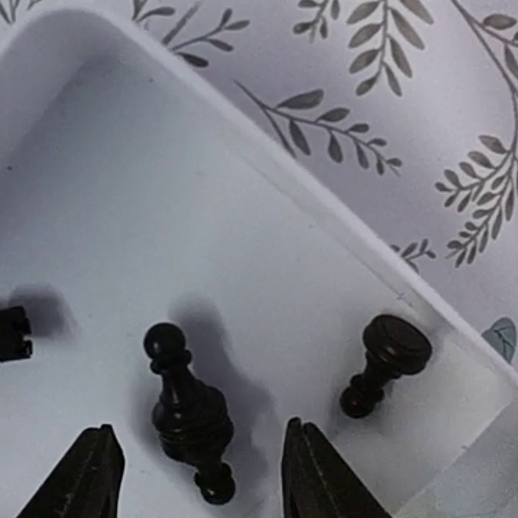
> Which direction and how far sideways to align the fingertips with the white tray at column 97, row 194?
0.8 in left
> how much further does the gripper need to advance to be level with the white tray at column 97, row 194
0.9 in
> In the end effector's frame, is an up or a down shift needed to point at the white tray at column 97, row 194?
up
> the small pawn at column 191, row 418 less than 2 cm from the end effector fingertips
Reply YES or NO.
YES
